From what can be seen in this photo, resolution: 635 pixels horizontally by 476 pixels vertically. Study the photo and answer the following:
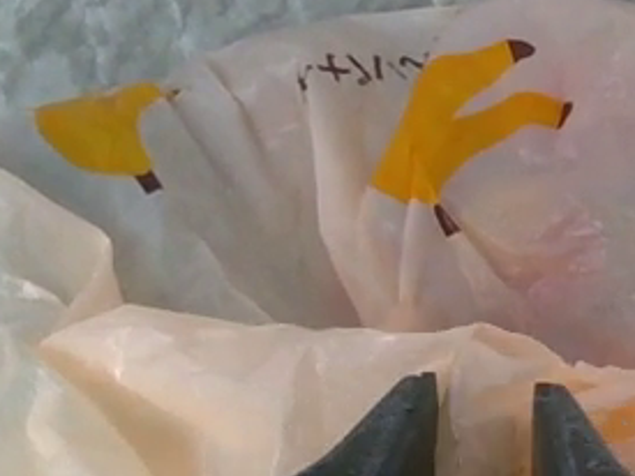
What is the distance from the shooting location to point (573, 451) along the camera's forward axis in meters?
0.10

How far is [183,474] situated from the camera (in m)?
0.17

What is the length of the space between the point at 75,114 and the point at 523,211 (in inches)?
4.26

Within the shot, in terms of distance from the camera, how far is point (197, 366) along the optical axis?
0.17 metres

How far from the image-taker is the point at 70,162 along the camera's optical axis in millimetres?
232

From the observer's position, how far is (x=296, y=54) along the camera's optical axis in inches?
10.67

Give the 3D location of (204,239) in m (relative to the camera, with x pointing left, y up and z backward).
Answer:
(0.023, 0.000, -0.222)

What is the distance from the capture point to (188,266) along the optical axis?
21.5 cm

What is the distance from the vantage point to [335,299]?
0.716ft

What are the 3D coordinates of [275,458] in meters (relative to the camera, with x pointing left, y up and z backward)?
(0.006, -0.034, -0.155)

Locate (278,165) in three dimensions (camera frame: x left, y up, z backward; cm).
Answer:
(0.8, 1.7, -24.1)

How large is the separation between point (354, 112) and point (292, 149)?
18 mm

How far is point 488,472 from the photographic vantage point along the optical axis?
0.14 m

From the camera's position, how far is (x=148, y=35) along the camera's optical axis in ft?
0.98

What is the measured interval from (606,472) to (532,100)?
143 mm

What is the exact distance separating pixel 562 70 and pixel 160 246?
99 millimetres

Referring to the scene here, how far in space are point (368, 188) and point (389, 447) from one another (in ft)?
0.40
